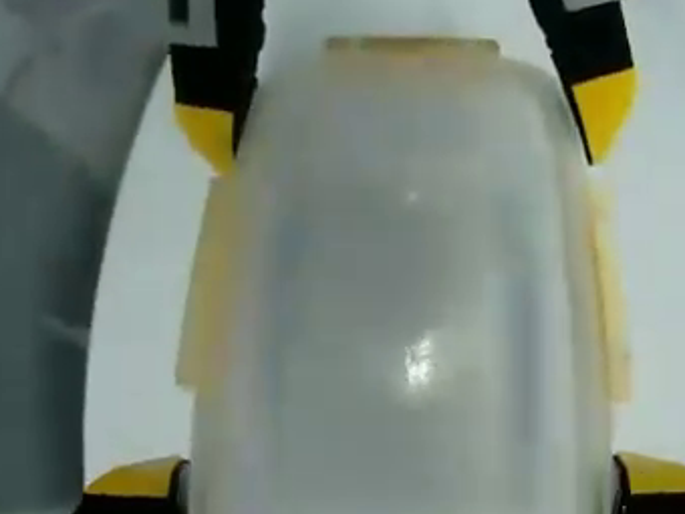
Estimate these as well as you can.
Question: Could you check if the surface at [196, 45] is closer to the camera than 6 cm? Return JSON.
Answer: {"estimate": false}

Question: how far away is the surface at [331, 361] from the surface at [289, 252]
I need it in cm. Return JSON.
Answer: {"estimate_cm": 4.4}

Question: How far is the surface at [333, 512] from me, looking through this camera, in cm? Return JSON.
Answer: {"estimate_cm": 12.9}

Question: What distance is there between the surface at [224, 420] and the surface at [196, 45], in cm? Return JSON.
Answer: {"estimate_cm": 12.4}

